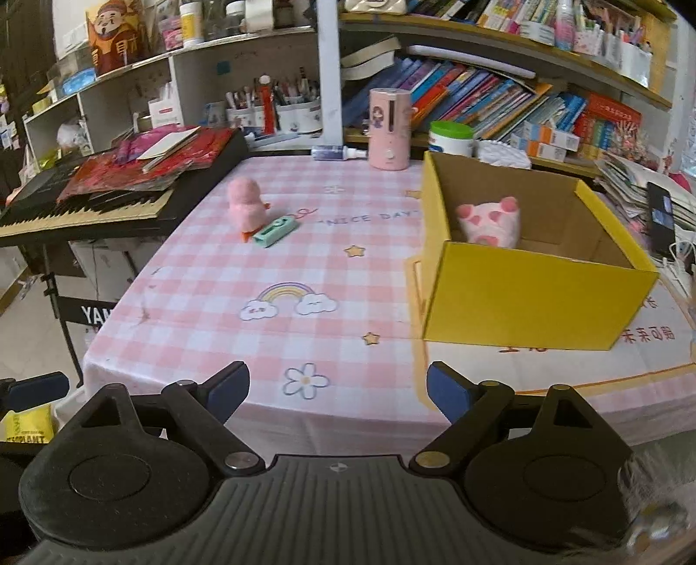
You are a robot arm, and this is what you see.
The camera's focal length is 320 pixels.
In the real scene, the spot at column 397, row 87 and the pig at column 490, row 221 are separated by forty-nine centimetres, point to point.
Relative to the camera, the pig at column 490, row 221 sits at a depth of thirty-five centimetres.
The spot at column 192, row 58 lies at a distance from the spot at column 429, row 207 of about eighty-three centimetres.
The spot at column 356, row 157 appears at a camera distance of sixty-eight centimetres.
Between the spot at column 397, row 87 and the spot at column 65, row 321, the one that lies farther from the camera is the spot at column 65, row 321.
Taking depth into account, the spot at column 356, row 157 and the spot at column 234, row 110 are forty-three centimetres apart.
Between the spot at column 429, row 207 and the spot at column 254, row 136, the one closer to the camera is the spot at column 429, row 207.
